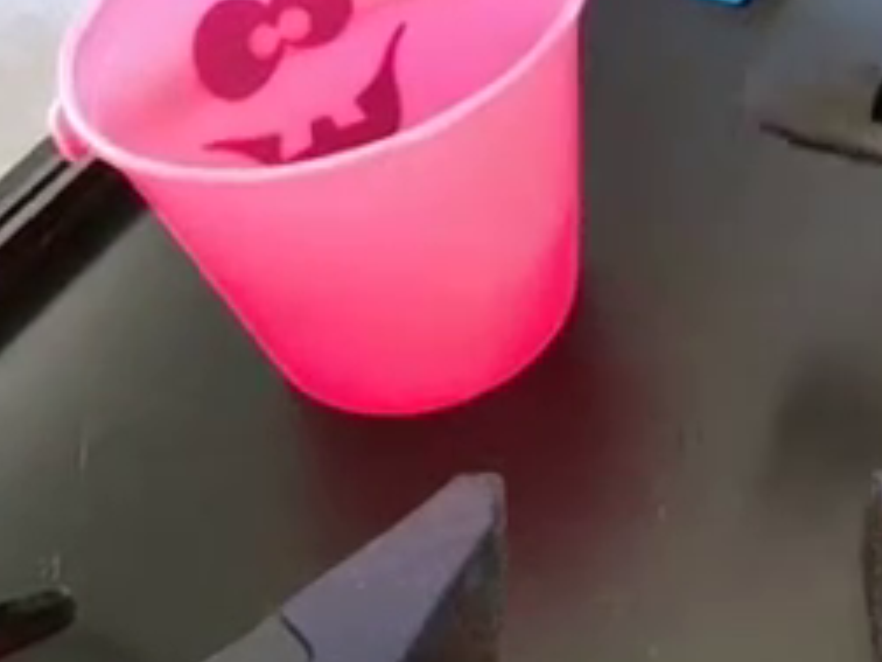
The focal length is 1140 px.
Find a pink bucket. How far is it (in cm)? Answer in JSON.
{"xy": [320, 64], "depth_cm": 38.9}
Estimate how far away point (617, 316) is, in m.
0.371
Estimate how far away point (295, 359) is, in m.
0.346
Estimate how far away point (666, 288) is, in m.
0.375
